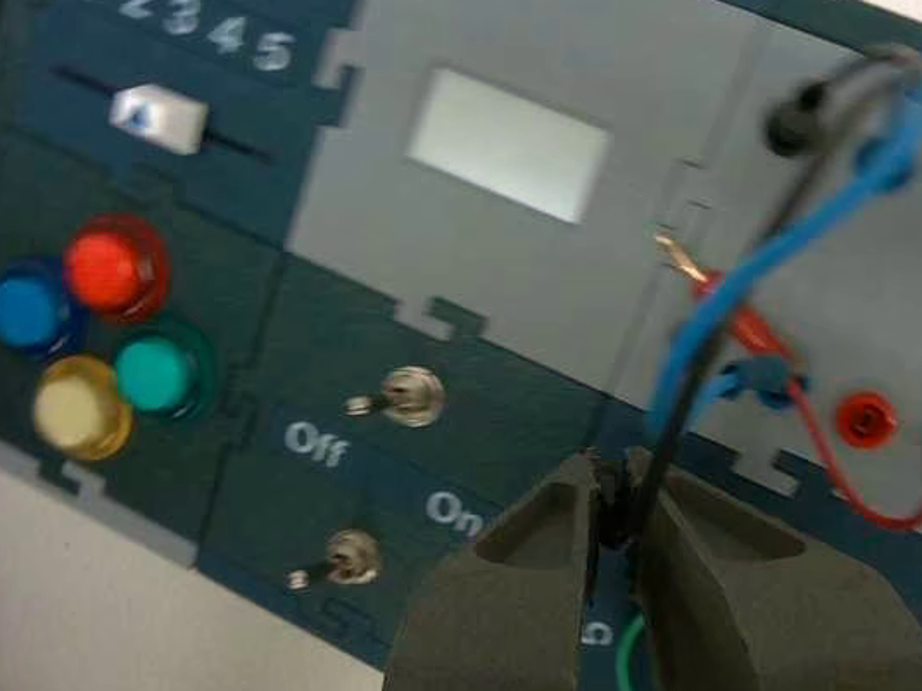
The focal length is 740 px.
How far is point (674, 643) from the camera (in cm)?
10.8
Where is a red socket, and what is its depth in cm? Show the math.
Location: (865, 417)
Edge pixels: (834, 419), (896, 419)
Span in pixels = 896 − 834 = 62 px
Real span ≈ 1.4 cm
Depth = focal length × real span ÷ span in pixels = 740 × 1.4 ÷ 62 = 16.7 cm
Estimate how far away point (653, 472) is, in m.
0.118
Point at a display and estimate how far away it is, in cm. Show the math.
Location: (511, 145)
Edge pixels: (420, 110), (597, 180)
Span in pixels = √((597 − 420)² + (180 − 110)²) = 190 px
Real span ≈ 5.1 cm
Depth = focal length × real span ÷ span in pixels = 740 × 5.1 ÷ 190 = 19.9 cm
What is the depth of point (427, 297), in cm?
20.1
